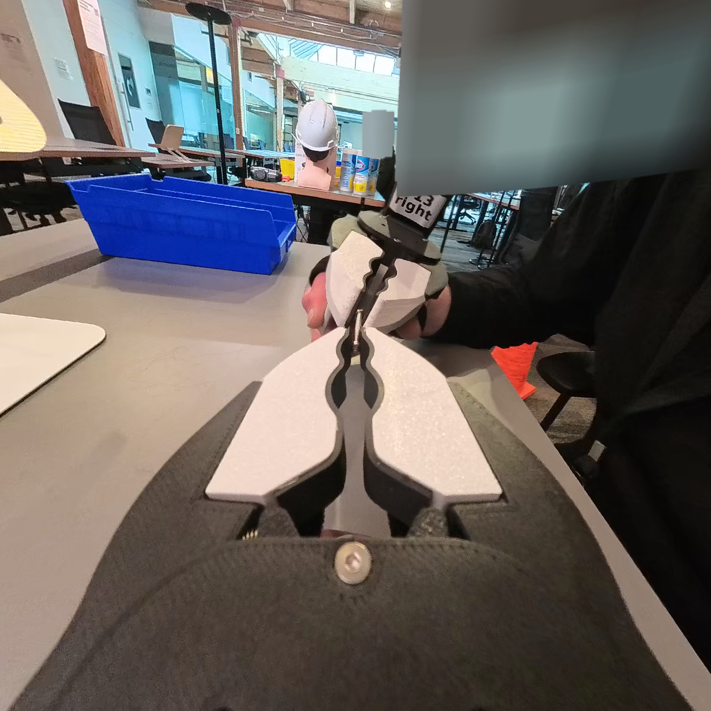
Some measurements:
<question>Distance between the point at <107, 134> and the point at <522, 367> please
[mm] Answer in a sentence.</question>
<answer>The vector from the point at <107, 134> to the point at <522, 367> has a length of 4215 mm.</answer>
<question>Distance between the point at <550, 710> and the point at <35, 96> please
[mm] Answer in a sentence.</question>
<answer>The vector from the point at <550, 710> to the point at <35, 96> has a length of 7572 mm.</answer>
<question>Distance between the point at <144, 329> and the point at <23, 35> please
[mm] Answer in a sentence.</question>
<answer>The vector from the point at <144, 329> to the point at <23, 35> has a length of 7191 mm.</answer>
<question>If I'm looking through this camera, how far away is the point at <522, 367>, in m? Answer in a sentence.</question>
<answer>The distance between the lens and the point at <522, 367> is 1.517 m.</answer>
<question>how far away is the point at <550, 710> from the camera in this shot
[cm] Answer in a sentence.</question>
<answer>In camera coordinates, the point at <550, 710> has a depth of 3.6 cm.</answer>
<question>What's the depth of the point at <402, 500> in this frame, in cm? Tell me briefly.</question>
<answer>The point at <402, 500> is at a depth of 6.8 cm.</answer>
